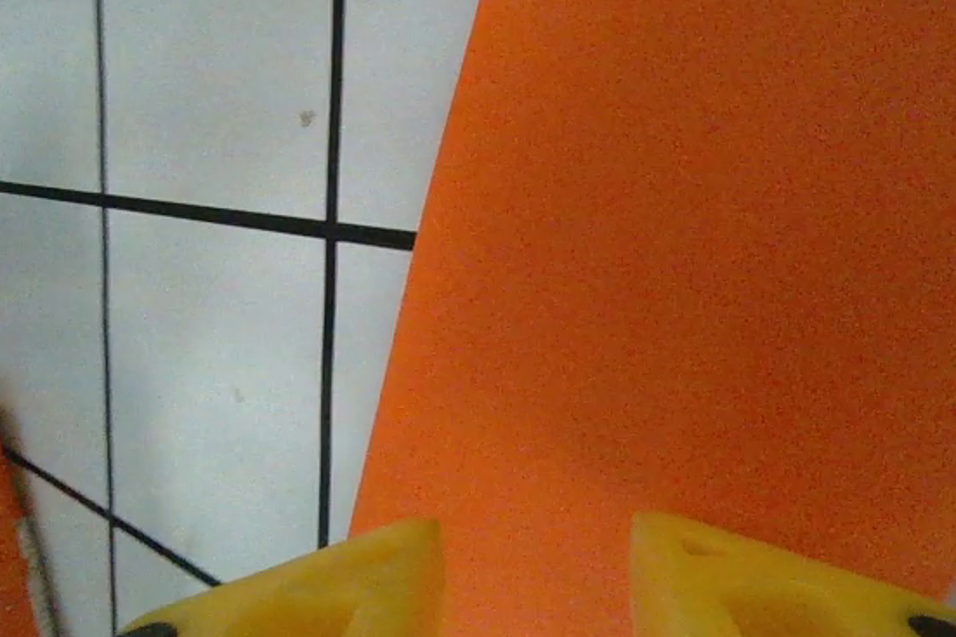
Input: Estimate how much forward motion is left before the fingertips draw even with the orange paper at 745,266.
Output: 2.1 cm.
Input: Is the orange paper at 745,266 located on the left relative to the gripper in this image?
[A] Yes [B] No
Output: [B]
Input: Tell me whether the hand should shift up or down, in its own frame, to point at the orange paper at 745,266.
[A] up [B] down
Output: [A]
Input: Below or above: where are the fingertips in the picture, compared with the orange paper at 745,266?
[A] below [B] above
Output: [A]
